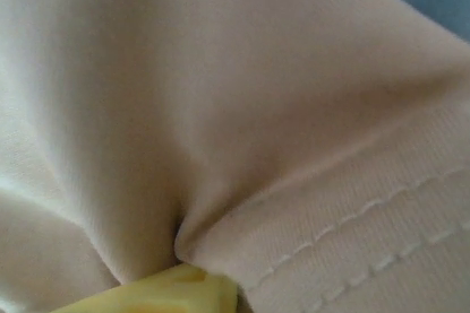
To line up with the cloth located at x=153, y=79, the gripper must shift left.
